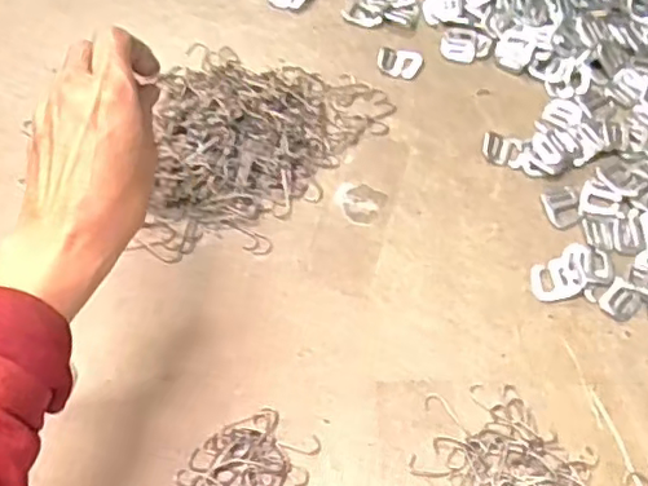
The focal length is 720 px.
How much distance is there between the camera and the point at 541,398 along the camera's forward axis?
42.6cm

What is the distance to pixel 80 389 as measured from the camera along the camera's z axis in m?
0.44

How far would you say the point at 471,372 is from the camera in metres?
0.44

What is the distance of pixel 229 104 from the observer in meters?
0.54

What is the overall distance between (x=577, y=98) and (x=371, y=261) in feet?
0.70

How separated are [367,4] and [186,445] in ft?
1.29

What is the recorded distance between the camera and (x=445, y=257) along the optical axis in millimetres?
481

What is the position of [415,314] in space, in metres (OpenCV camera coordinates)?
(0.058, 0.046, 0.459)

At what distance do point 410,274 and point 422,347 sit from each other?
52 mm

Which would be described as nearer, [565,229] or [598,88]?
[565,229]

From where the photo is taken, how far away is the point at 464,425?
41.9cm

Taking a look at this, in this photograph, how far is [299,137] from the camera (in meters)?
0.53

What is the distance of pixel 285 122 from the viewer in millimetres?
537

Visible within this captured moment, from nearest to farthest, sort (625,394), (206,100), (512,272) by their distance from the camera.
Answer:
(625,394) → (512,272) → (206,100)

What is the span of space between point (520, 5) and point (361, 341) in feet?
1.04

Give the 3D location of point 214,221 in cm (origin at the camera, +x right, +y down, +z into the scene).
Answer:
(-7.6, -1.5, 50.1)

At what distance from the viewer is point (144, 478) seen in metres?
0.41

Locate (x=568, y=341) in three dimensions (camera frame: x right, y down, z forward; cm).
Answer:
(15.1, 6.1, 44.4)

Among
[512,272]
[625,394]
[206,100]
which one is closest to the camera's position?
[625,394]

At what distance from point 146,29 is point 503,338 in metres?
0.38

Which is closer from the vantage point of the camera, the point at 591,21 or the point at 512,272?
the point at 512,272

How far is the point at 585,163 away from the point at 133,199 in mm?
322

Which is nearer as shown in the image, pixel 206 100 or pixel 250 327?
pixel 250 327
